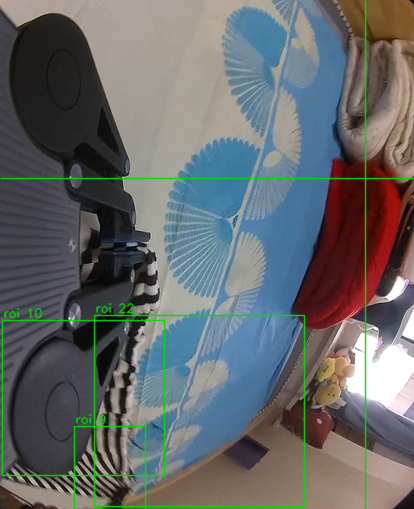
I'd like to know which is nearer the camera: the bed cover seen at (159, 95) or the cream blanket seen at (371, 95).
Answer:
the bed cover
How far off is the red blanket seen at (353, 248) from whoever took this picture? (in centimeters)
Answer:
about 61.1 cm
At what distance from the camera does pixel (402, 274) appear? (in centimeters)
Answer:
about 56.9 cm
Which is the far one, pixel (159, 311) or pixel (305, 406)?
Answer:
pixel (305, 406)
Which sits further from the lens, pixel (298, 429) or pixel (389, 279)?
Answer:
pixel (298, 429)
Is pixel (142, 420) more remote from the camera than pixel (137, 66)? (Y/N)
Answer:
Y
